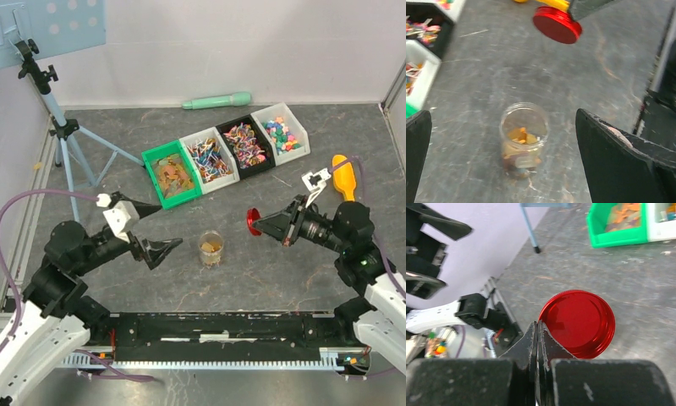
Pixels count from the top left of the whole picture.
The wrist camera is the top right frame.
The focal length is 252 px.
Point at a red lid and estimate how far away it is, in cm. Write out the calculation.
Position in the image: (556, 24)
Opposite edges: (534, 13), (579, 36)
Apparent span = √((579 − 534)² + (36 − 13)²) = 51 px
Physical span ≈ 5.9 cm
Depth = focal length × physical span / apparent span = 252 × 5.9 / 51 = 29.2 cm
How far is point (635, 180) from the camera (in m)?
0.081
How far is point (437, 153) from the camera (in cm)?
41.2
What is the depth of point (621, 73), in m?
0.515
